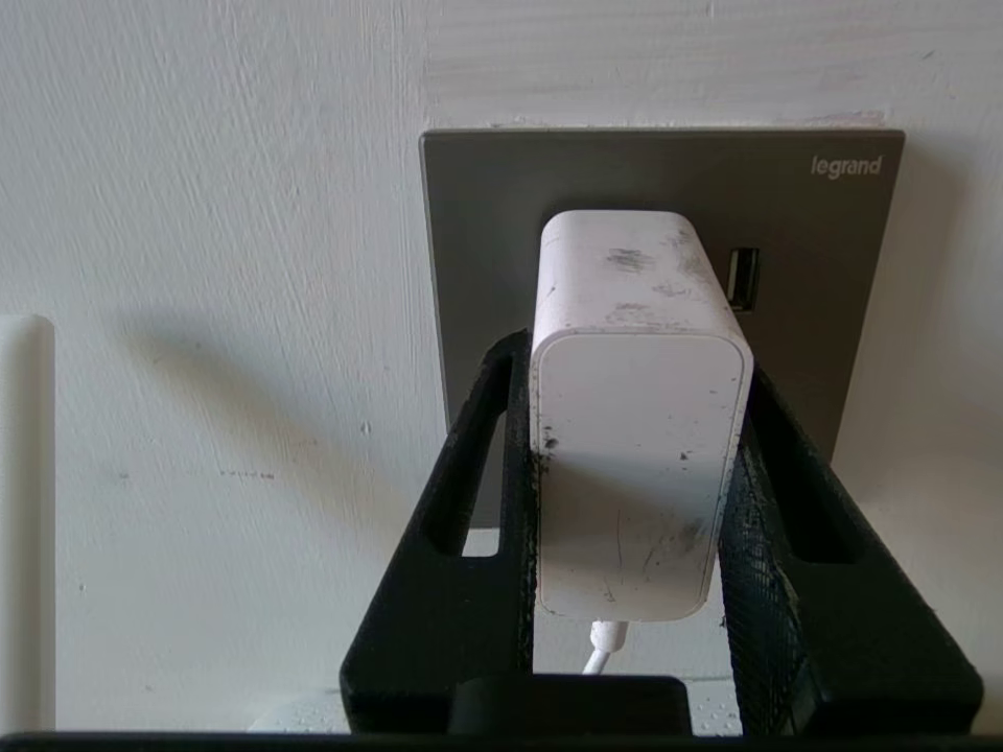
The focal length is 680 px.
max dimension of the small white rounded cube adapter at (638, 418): 0.073 m.
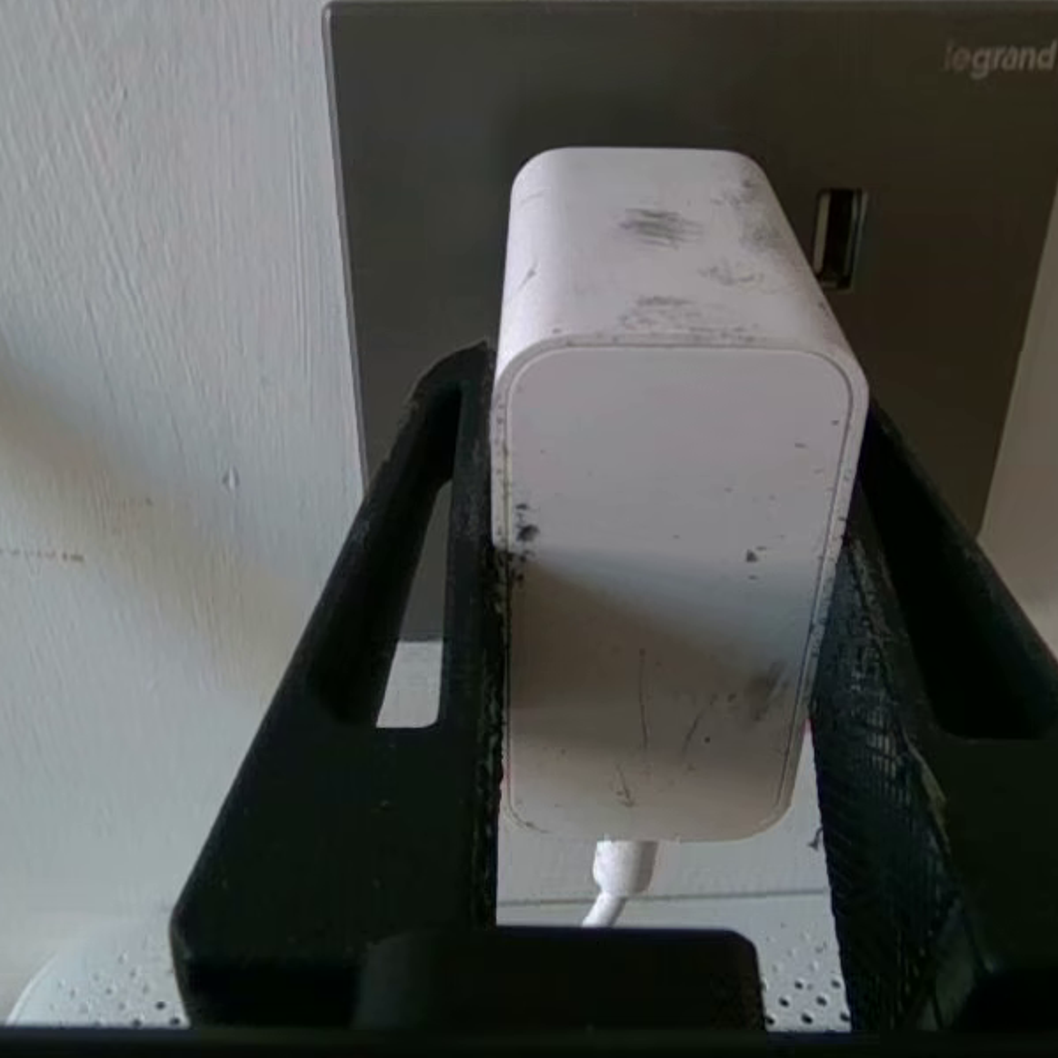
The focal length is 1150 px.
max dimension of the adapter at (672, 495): 0.074 m.
